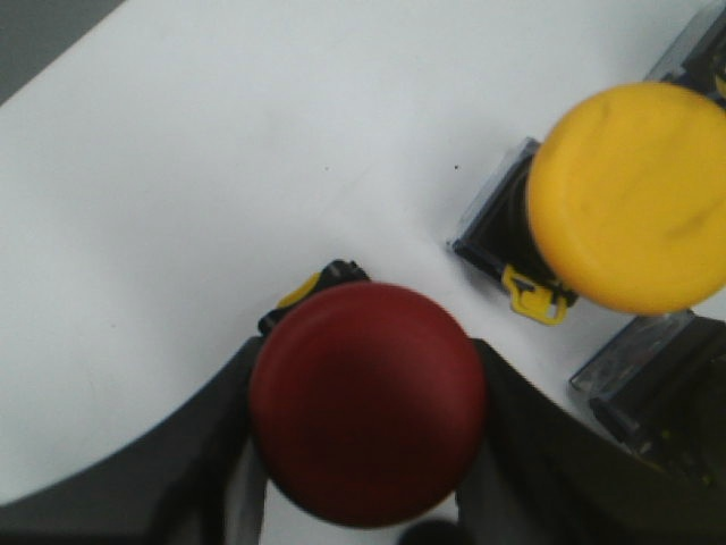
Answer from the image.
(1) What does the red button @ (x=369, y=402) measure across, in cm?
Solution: ~4.0 centimetres
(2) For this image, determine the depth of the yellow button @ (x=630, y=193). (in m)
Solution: ~0.090 metres
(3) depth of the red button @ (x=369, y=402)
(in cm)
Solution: ~9.1 centimetres
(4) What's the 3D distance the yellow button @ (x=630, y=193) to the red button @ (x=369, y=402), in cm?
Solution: ~5.4 centimetres
